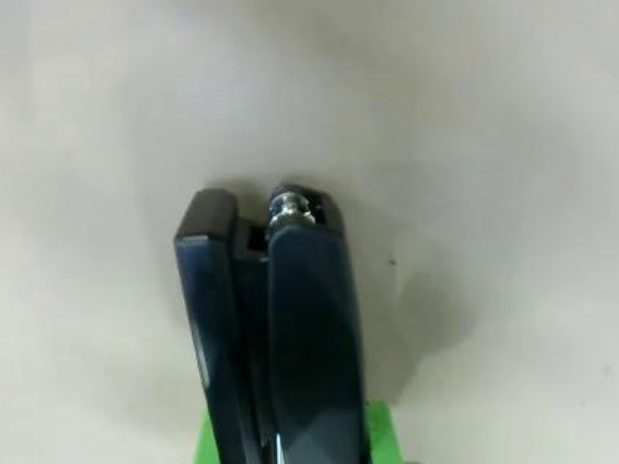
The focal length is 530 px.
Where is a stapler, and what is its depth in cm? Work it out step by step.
Pixel: (277, 351)
Edges: (206, 394), (362, 363)
Span in pixels = √((362 − 206)² + (394 − 363)²) = 159 px
Real span ≈ 3.4 cm
Distance = focal length × real span / span in pixels = 530 × 3.4 / 159 = 11.3 cm
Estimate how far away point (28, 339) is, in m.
0.155
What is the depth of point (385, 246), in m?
0.137
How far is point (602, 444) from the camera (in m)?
0.171
